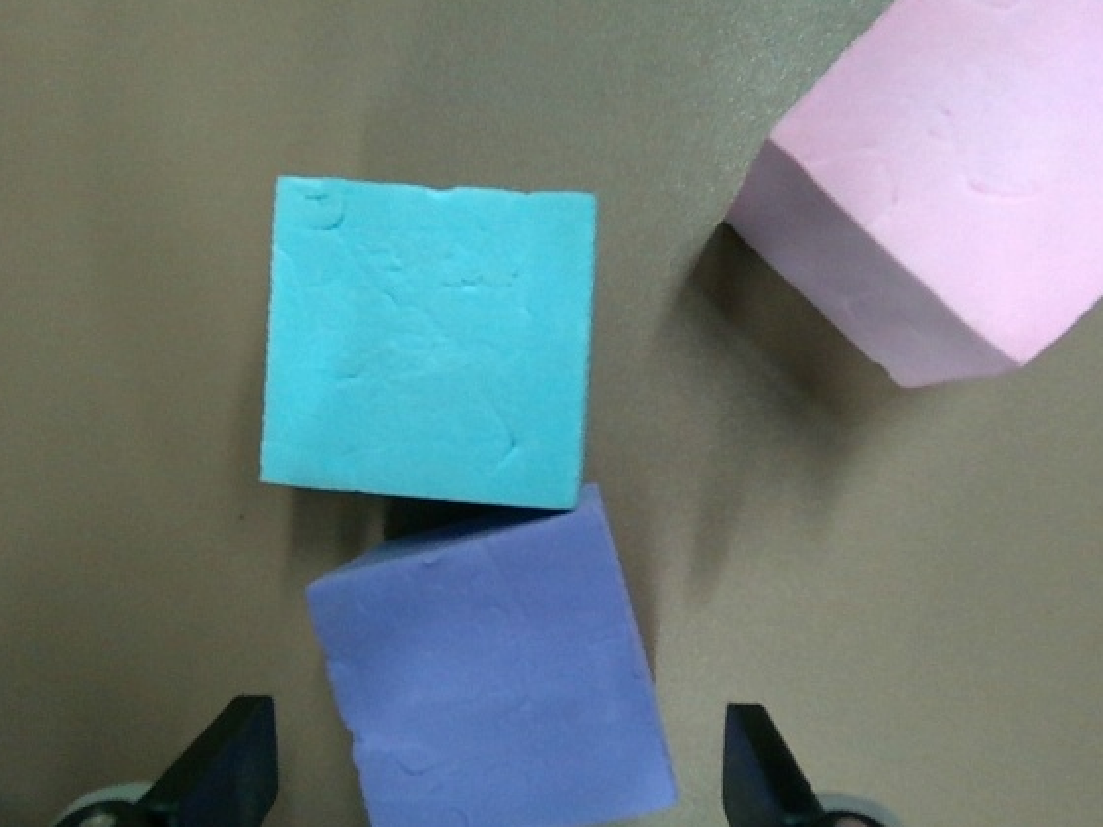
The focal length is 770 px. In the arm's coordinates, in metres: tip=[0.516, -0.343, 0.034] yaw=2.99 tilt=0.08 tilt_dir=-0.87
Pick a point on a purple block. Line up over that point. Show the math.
Purple block: at (495, 692)
Where the gripper would land: (501, 742)
Offset right in the image ≈ 0.001 m
Offset up in the image ≈ 0.017 m
Image right, in the arm's axes = (cos(yaw), sin(yaw)) = (cos(2.99), sin(2.99)) = (-0.989, 0.151)
Image up, in the arm's axes = (-sin(yaw), cos(yaw)) = (-0.151, -0.989)
Move = offset right * image right + offset up * image up = 0.001 * (-0.989, 0.151) + 0.017 * (-0.151, -0.989) = (-0.004, -0.017) m
Target = tip + move = (0.516, -0.343) + (-0.004, -0.017) = (0.512, -0.360) m
Distance to move = sqrt((-0.004)^2 + (-0.017)^2) = 0.017 m
Already lined up (within 0.02 m)? 0.017 < 0.02, so yes
